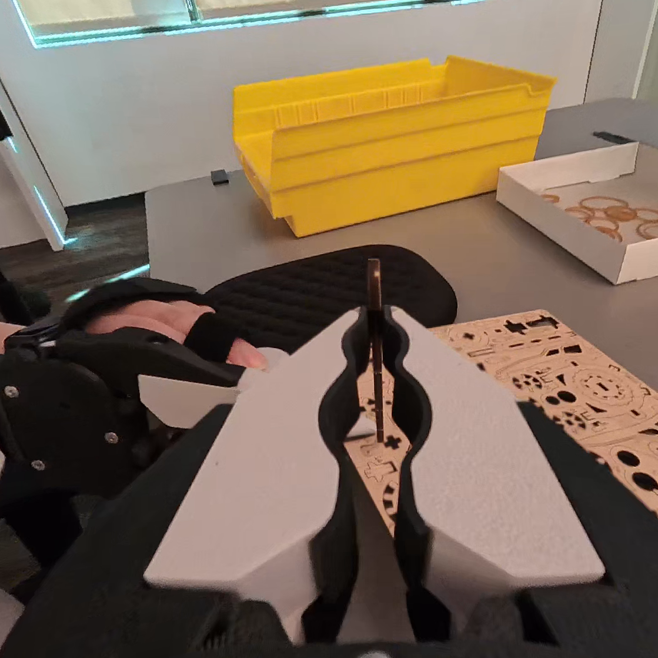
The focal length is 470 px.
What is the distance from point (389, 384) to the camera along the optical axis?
0.860ft

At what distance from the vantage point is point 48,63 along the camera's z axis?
235.3 cm

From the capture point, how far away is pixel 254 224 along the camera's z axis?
1.664 feet

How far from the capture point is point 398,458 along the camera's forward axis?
23.1 centimetres

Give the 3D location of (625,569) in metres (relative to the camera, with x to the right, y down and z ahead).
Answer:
(0.041, 0.033, 0.059)

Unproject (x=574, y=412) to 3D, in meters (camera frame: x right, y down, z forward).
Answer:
(0.131, 0.045, 0.238)

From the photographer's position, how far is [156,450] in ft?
0.735

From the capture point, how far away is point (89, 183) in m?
2.631

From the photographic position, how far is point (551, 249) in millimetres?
394

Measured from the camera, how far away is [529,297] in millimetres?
343

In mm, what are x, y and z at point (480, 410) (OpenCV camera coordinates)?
(30, 16, 90)

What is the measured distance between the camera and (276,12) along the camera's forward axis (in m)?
2.544

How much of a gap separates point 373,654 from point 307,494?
28 mm

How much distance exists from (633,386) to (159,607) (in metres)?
0.274
